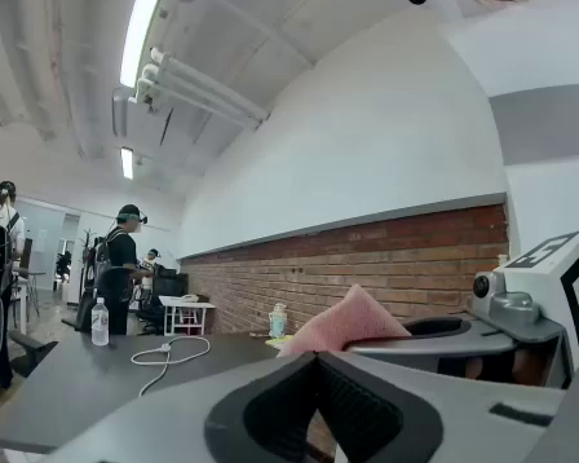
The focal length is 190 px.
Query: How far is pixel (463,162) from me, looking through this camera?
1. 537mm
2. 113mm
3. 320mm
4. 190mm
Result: 1. 537mm
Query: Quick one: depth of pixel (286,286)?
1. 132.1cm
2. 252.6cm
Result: 1. 132.1cm
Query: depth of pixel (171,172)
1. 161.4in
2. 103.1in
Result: 1. 161.4in
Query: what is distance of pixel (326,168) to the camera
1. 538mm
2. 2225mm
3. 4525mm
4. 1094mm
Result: 4. 1094mm
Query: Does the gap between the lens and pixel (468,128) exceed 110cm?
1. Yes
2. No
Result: 2. No
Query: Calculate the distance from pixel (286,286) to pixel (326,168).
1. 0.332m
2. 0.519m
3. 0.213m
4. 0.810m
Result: 4. 0.810m
